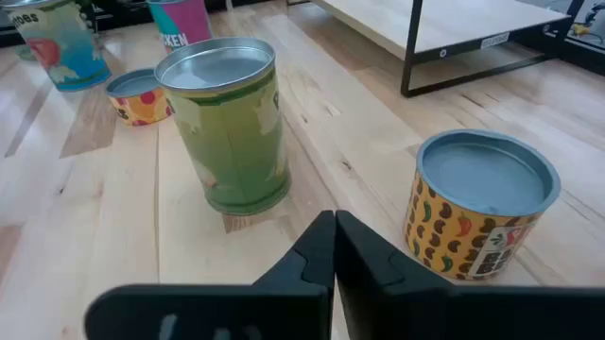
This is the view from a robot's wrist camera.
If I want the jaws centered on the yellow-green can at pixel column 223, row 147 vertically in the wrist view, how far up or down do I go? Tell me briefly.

Estimate: 6 mm up.

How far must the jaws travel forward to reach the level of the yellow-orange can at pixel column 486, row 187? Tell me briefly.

Estimated 41 mm.

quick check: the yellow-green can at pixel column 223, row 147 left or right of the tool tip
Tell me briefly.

Looks like left.

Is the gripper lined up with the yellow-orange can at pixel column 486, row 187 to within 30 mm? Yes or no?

No.

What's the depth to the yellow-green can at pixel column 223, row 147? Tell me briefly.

About 177 mm from the camera.

